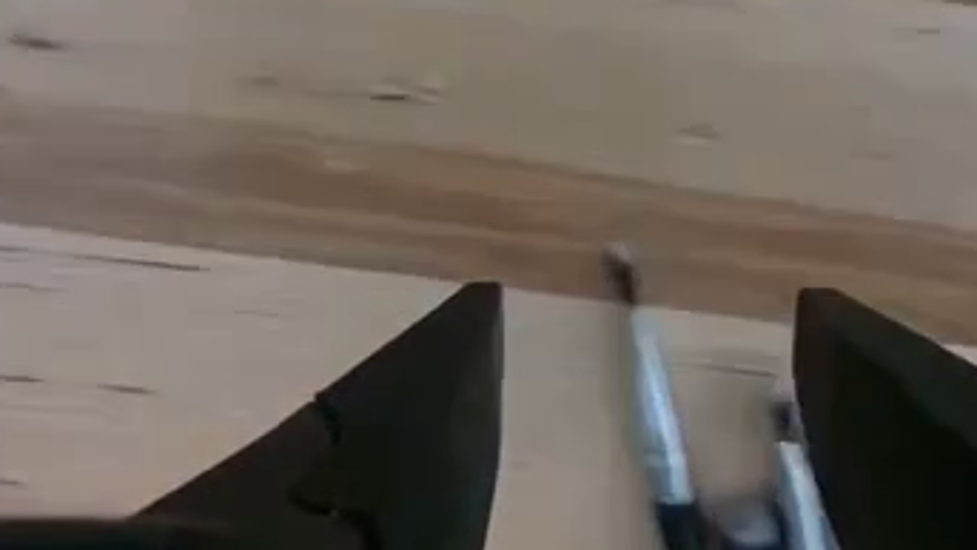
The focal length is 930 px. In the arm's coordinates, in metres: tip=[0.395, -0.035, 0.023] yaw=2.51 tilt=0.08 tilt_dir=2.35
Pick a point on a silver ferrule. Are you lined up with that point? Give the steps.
Silver ferrule: at (656, 417)
Going straight down, the gripper lands at: (625, 273)
Error right in the picture ≈ 0.004 m
Error up in the picture ≈ -0.023 m
Picture right, in the arm's axes = (cos(yaw), sin(yaw)) = (cos(2.51), sin(2.51)) = (-0.807, 0.590)
Picture up, in the arm's axes = (-sin(yaw), cos(yaw)) = (-0.590, -0.807)
Move = error right × picture right + error up × picture up = 0.004 × (-0.807, 0.590) + (-0.023) × (-0.590, -0.807) = (0.010, 0.021) m
Goal = tip + move = (0.395, -0.035) + (0.010, 0.021) = (0.405, -0.014) m
Length of the move = √(0.010² + 0.021²) = 0.023 m
Lined up (within 0.02 m)? 0.023 ≥ 0.02, so no
